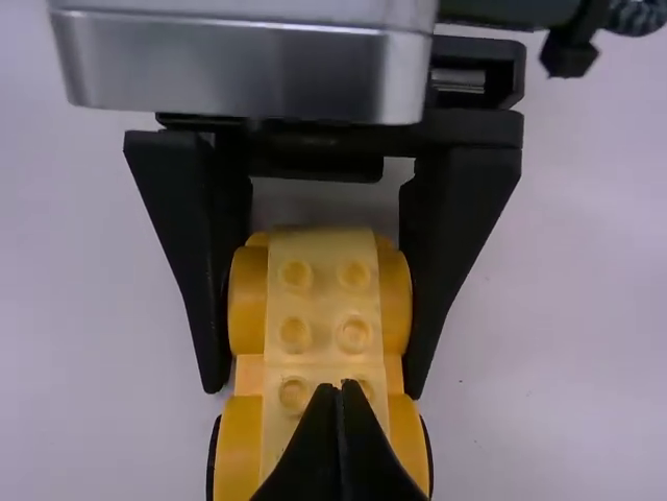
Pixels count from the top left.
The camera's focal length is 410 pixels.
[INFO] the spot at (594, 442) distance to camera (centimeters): 13.5
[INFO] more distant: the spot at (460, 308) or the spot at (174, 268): spot at (460, 308)
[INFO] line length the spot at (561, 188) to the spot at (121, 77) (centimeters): 17.3
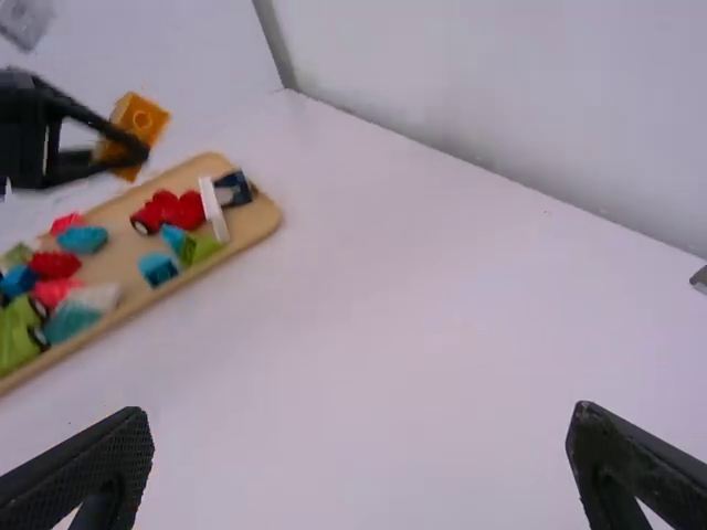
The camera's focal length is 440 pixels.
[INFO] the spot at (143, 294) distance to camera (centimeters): 44.7
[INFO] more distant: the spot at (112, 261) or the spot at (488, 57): spot at (112, 261)
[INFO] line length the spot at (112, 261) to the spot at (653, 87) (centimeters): 55.4
